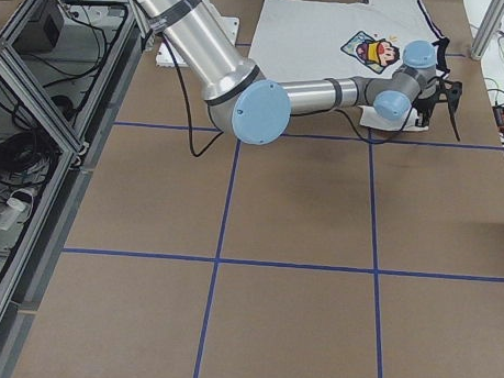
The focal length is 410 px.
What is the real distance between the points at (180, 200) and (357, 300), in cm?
53.4
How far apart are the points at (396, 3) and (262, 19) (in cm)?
54.2
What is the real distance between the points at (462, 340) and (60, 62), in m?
2.547
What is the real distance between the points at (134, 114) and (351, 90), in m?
0.710
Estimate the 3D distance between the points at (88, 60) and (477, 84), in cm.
218.1
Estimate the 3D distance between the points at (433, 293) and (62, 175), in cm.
182.7
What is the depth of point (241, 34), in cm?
151.7
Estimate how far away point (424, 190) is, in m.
1.141
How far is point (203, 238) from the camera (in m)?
1.057
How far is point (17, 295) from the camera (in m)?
1.787
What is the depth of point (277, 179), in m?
1.156
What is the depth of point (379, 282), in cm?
99.0
